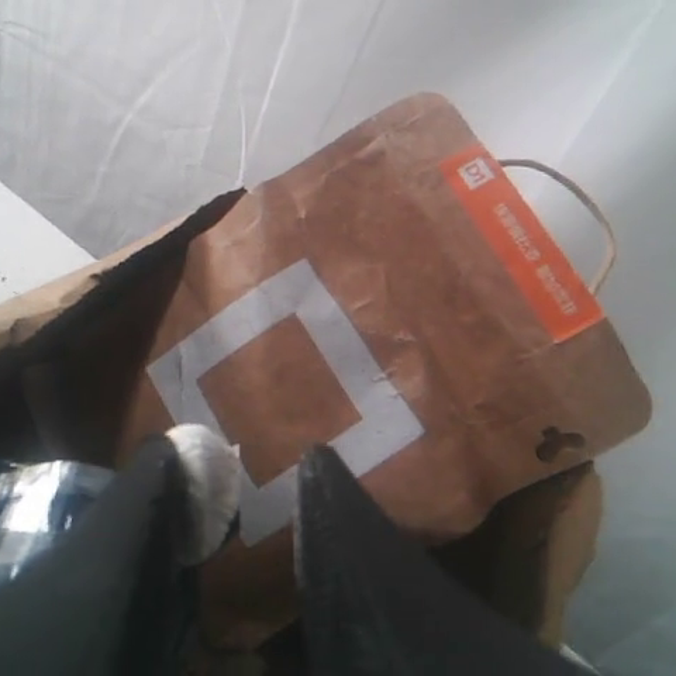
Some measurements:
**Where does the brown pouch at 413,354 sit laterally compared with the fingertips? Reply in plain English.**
It's 5.4 centimetres to the right.

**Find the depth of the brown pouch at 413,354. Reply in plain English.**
The depth is 21.1 centimetres.

